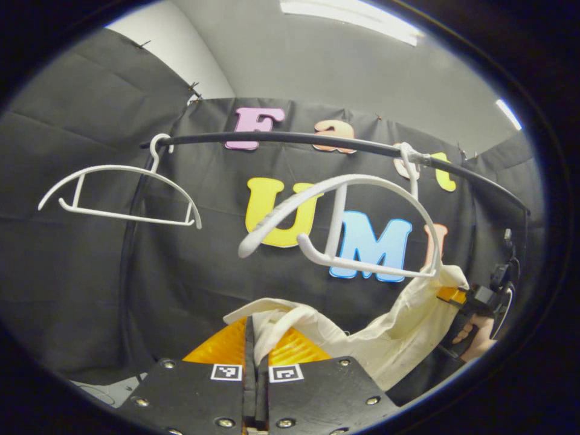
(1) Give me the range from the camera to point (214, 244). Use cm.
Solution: 81.5
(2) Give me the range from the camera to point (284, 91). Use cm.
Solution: 189.1
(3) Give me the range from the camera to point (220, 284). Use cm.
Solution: 77.1
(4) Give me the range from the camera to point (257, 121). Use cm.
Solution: 95.4
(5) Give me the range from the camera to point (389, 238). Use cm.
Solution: 81.6
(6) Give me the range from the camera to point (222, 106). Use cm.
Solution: 96.2
